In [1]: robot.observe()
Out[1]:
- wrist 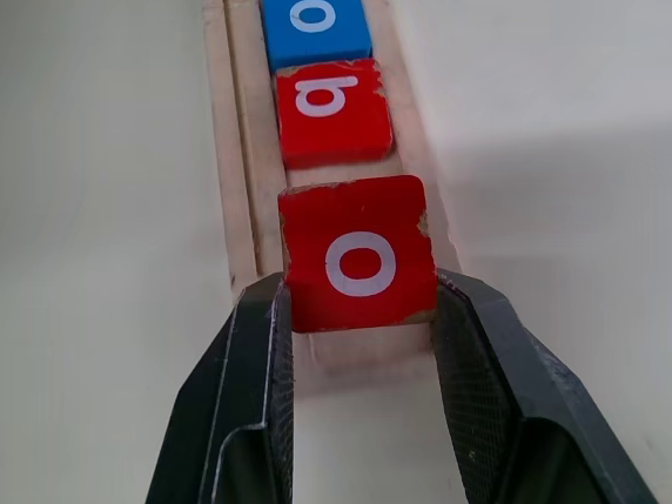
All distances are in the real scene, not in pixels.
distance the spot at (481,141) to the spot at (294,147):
5.6 cm
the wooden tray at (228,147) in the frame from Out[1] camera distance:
13.3 cm
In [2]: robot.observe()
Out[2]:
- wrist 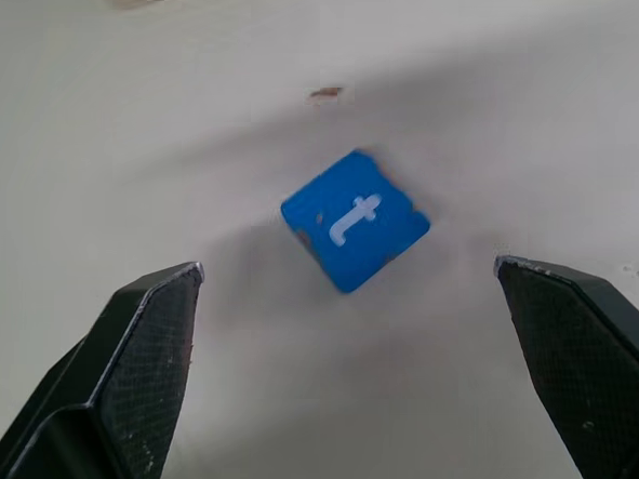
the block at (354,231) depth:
11.4 cm
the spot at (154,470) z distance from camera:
6.9 cm
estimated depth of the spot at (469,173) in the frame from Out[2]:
12.8 cm
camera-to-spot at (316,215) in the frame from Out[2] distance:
11.6 cm
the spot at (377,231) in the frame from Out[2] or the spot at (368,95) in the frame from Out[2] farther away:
the spot at (368,95) in the frame from Out[2]
